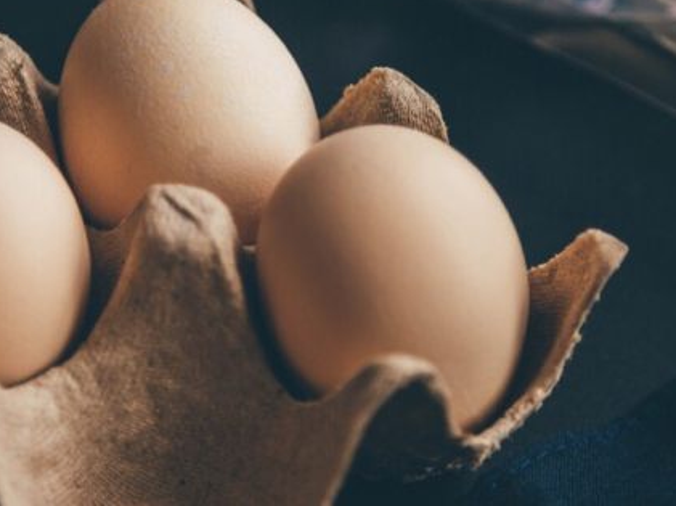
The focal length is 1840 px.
Please report the distance between the lens and the egg at (394, 267). Give it in inches. Format: JSON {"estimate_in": 11.3}
Please report the distance between the lens and the surface at (240, 100). Give it in inches. Format: JSON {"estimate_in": 12.3}
Please report the distance between the lens and the surface at (193, 322). Give it in inches. Format: JSON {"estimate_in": 11.8}
Please report the distance between the lens and the surface at (667, 387). Give it in inches. Format: JSON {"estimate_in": 14.0}
Please report the distance between the lens and the surface at (503, 140). Give it in inches. Format: JSON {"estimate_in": 15.9}
Could you tell me how far apart the egg at (394, 267) and the surface at (667, 387) really are, in inches? Format: JSON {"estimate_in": 3.6}
